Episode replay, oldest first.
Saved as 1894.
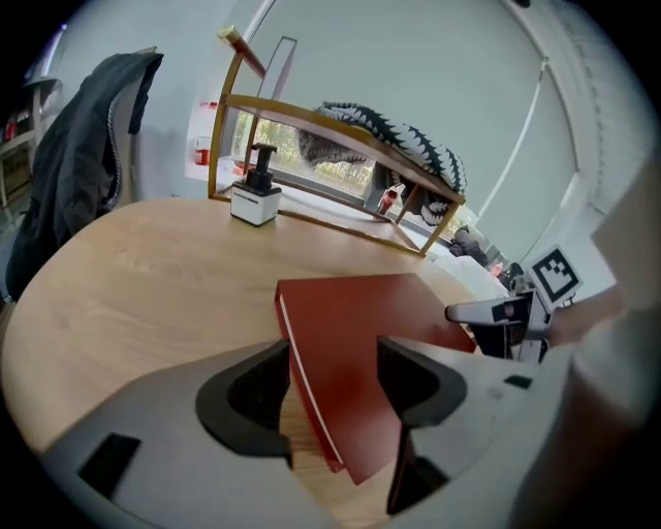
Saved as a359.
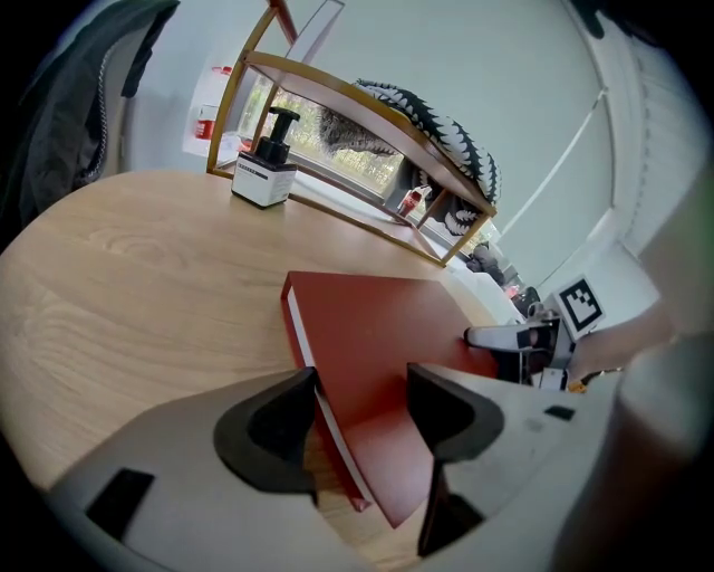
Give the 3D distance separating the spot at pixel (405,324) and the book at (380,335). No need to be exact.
~4 cm.

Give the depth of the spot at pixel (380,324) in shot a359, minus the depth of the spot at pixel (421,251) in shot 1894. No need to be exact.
-36 cm.

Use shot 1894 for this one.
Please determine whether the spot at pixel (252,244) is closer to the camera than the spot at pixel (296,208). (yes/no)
Yes.

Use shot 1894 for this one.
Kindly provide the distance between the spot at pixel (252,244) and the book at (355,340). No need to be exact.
~20 cm.

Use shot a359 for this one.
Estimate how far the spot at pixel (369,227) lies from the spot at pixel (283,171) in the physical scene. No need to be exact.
~22 cm.

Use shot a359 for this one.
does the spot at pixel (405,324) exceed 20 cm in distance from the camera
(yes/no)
No.

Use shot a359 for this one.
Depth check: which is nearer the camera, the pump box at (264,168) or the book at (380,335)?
The book.

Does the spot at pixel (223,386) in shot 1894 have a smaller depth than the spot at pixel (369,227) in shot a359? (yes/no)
Yes.

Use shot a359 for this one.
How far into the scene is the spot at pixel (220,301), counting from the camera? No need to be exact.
~11 cm.

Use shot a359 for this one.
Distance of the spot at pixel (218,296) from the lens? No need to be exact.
~11 cm.

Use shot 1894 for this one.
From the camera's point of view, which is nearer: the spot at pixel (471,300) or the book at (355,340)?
The book at (355,340).

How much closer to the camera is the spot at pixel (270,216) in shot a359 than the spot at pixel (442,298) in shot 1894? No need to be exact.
11 cm.

